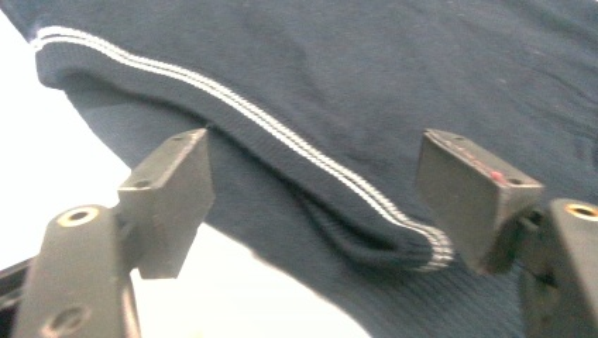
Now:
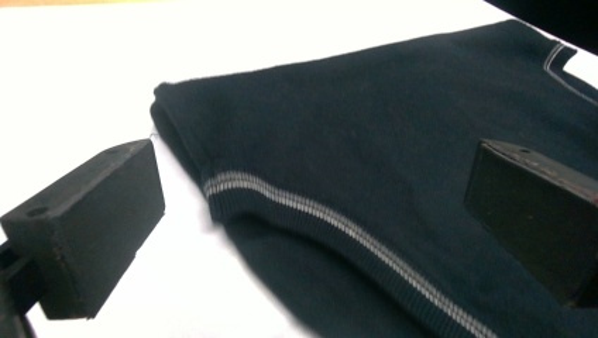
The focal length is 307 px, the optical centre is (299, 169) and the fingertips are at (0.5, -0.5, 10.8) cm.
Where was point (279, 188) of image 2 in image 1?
[134, 52]
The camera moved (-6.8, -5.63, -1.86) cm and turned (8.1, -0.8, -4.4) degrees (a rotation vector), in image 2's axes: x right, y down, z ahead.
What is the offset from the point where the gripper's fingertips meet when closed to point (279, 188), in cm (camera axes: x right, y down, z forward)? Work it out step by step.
Same point in image 1: (134, 52)
Lens distortion: small
Without the rotation = (134, 52) rotated by (-8.1, 0.8, 4.4) degrees = (154, 89)
Disparity in x = 154 - 279 = -125 px
Pixels from centre = 154 - 299 = -145 px
Depth = (focal length * move right - pixels from centre * move ahead) / disparity = (307 * (-6.8) - (-145) * (-1.86)) / (-125) = (-2087.6 - 269.7) / (-125) = -2357.3 / (-125) = 18.9 cm
Right of the camera = (x - centre x) * depth / focal length = (279 - 299) * 18.9 / 307 = -1.2 cm
Down from the camera = (y - centre y) * depth / focal length = (188 - 169) * 18.9 / 307 = 1.2 cm
Offset = (right, down, depth) - fingertips = (-1.2, 1.2, 18.9) - (0.5, -0.5, 10.8) = (-1.7, 1.7, 8.1) cm
Between the fingers? no
